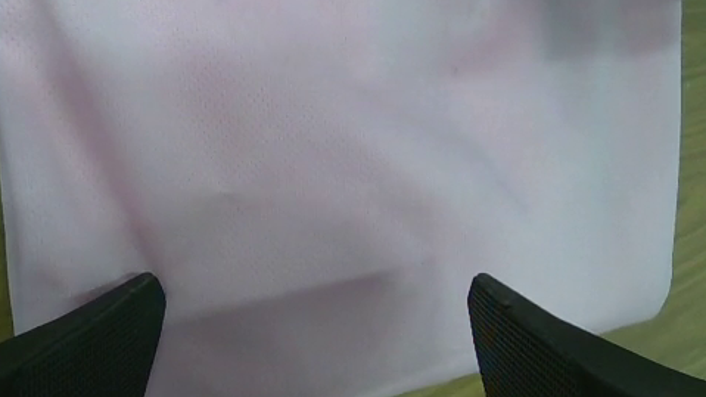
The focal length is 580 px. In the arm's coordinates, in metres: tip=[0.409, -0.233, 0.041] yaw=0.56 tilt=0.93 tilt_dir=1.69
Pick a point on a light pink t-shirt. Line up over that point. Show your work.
Light pink t-shirt: at (313, 89)
Where the gripper would land: (277, 276)
Offset right in the picture ≈ 0.008 m
Offset up in the picture ≈ 0.053 m
Picture right, in the arm's axes = (cos(yaw), sin(yaw)) = (cos(0.56), sin(0.56)) = (0.847, 0.531)
Picture up, in the arm's axes = (-sin(yaw), cos(yaw)) = (-0.531, 0.847)
Move = offset right × picture right + offset up × picture up = 0.008 × (0.847, 0.531) + 0.053 × (-0.531, 0.847) = (-0.021, 0.049) m
Goal = tip + move = (0.409, -0.233) + (-0.021, 0.049) = (0.388, -0.184) m
Distance to move = √((-0.021)² + 0.049²) = 0.053 m
Lined up to begin with (within 0.02 m)? 0.053 ≥ 0.02, so no
